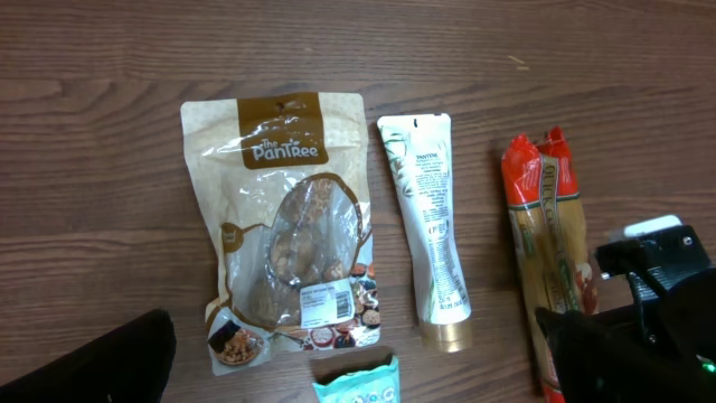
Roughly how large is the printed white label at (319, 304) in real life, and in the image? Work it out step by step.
Physical span ~ 4.5 cm
Opposite edges: (301, 308), (351, 298)
Span in pixels = sqrt((351 - 301)**2 + (308 - 298)**2) = 51 px
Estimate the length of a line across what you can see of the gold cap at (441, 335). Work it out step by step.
Physical span ~ 4.3 cm
Opposite edges: (422, 336), (471, 335)
Span in pixels = sqrt((471 - 422)**2 + (336 - 335)**2) = 49 px
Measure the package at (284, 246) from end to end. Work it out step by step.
Physical span ~ 21.6 cm
Opposite edges: (272, 97), (293, 349)
Span in pixels = sqrt((293 - 272)**2 + (349 - 97)**2) = 253 px
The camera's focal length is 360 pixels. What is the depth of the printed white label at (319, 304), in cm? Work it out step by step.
Distance from the camera = focal length * physical span / span in pixels = 360 * 4.5 / 51 = 31.8 cm
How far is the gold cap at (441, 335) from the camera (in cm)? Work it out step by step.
Distance from the camera = focal length * physical span / span in pixels = 360 * 4.3 / 49 = 31.6 cm
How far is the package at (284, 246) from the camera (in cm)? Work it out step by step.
Distance from the camera = focal length * physical span / span in pixels = 360 * 21.6 / 253 = 30.7 cm
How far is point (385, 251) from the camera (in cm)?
34.8
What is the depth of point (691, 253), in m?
0.235
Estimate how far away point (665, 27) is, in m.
0.403
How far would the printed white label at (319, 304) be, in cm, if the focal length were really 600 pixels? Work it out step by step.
Distance from the camera = focal length * physical span / span in pixels = 600 * 4.5 / 51 = 52.9 cm
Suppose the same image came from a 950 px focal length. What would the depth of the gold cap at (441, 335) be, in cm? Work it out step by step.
Distance from the camera = focal length * physical span / span in pixels = 950 * 4.3 / 49 = 83.4 cm
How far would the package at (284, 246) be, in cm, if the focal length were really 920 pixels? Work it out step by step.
Distance from the camera = focal length * physical span / span in pixels = 920 * 21.6 / 253 = 78.5 cm
